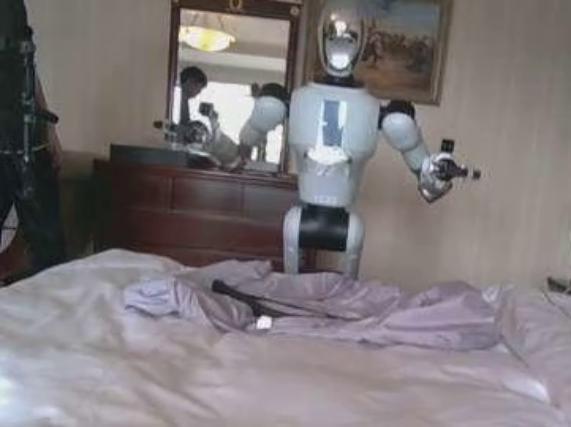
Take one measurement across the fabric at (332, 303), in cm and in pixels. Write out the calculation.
Physical size: about 69.5 cm
Edges: (131, 286), (493, 318)
Apparent size = sqrt((493 - 131)^2 + (318 - 286)^2) = 363 px
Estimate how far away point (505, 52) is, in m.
3.58
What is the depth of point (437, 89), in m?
3.60
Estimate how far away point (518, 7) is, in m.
3.53
